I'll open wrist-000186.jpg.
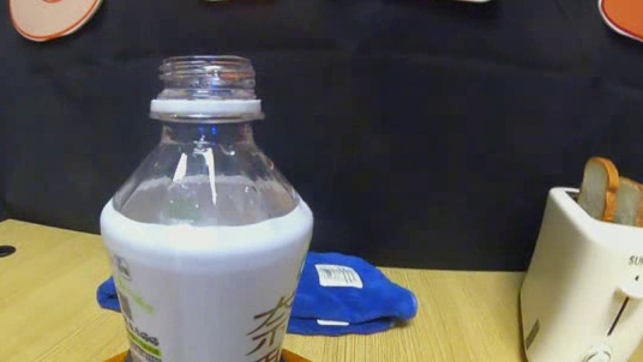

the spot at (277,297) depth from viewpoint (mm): 90
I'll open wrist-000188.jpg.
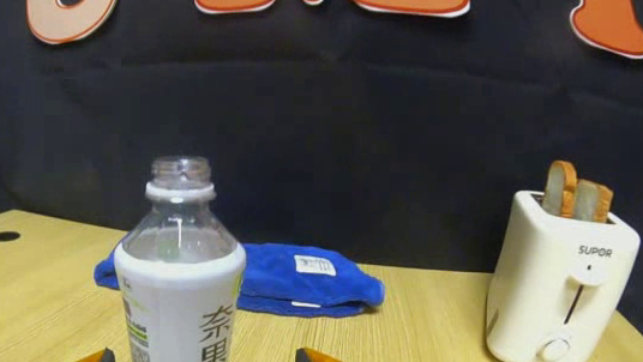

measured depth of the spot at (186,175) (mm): 147
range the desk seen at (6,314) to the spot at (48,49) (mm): 502
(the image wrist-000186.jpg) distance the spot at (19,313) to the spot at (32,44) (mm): 464
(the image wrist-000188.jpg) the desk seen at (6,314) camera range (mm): 276
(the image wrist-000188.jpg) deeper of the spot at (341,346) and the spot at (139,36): spot at (139,36)
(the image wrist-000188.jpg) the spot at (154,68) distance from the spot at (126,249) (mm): 447
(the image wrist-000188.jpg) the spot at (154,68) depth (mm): 494
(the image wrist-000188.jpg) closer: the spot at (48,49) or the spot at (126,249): spot at (126,249)
